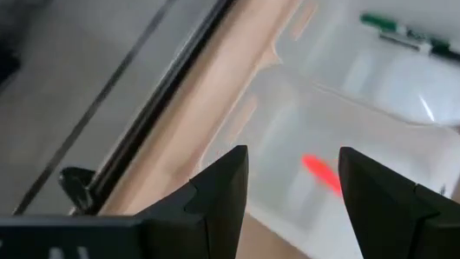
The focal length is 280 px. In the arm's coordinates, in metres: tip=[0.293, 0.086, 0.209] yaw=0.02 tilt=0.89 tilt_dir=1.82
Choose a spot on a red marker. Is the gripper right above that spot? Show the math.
Red marker: at (321, 171)
Where the gripper would land: (337, 226)
Gap right in the picture ≈ -0.011 m
Gap up in the picture ≈ 0.055 m
Picture right, in the arm's axes = (cos(yaw), sin(yaw)) = (cos(0.02), sin(0.02)) = (1.000, 0.020)
Picture up, in the arm's axes = (-sin(yaw), cos(yaw)) = (-0.020, 1.000)
Move = gap right × picture right + gap up × picture up = -0.011 × (1.000, 0.020) + 0.055 × (-0.020, 1.000) = (-0.012, 0.055) m
New position = tip + move = (0.293, 0.086) + (-0.012, 0.055) = (0.281, 0.141) m
Distance to move = √((-0.012)² + 0.055²) = 0.056 m
Lined up (within 0.02 m)? 0.056 ≥ 0.02, so no
